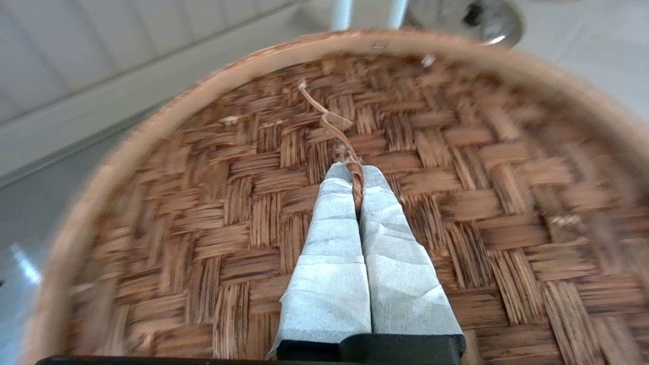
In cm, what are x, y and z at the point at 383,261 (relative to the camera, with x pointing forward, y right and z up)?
(8.2, 1.5, -1.8)

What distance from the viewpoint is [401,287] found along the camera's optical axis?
0.249ft

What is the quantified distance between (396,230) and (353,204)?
0.018m

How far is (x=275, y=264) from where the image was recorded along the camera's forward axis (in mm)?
153

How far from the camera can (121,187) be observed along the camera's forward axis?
0.177 m

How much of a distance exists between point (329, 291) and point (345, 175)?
5.5cm

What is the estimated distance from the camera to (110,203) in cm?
17.2

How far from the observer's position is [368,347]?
60 millimetres

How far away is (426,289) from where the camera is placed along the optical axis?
0.077 meters

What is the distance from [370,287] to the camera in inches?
3.03

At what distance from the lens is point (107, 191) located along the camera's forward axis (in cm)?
17.1

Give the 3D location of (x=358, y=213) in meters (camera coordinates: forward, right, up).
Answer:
(0.106, 0.011, -0.008)

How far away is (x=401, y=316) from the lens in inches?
2.77

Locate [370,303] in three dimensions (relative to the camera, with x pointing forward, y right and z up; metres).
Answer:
(0.074, 0.010, -0.026)
